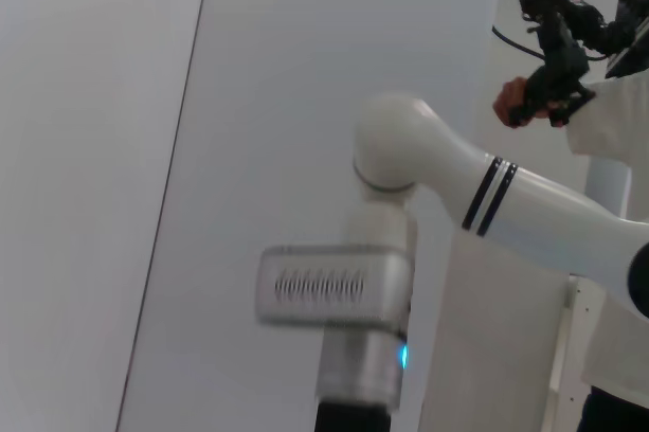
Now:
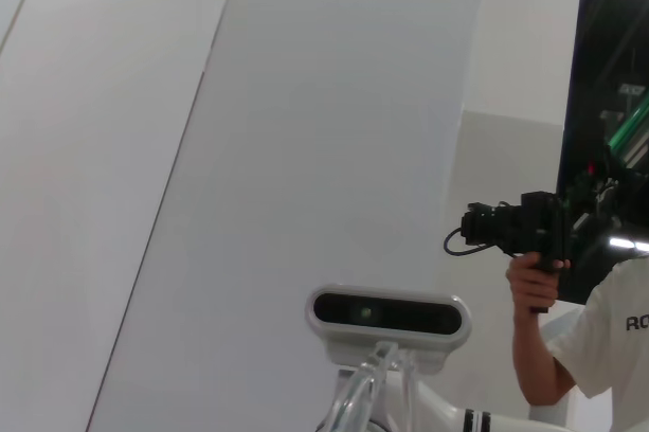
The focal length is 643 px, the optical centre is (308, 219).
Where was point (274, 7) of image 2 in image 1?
out of view
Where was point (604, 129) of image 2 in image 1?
out of view
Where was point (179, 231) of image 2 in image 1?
[215, 78]
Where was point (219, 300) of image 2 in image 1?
[261, 146]
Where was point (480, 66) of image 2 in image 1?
out of view
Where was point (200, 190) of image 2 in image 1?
[232, 32]
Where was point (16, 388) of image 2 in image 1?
[78, 239]
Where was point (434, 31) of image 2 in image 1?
out of view
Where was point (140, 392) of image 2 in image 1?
[194, 236]
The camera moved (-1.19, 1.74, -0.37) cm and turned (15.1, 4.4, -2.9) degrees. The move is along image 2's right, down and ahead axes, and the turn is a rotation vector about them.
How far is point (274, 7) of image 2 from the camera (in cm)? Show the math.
Match in image 1: out of view, so can't triangulate
Depth ≈ 101.4 cm
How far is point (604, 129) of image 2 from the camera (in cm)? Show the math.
Match in image 1: out of view, so can't triangulate
Depth ≈ 389.1 cm
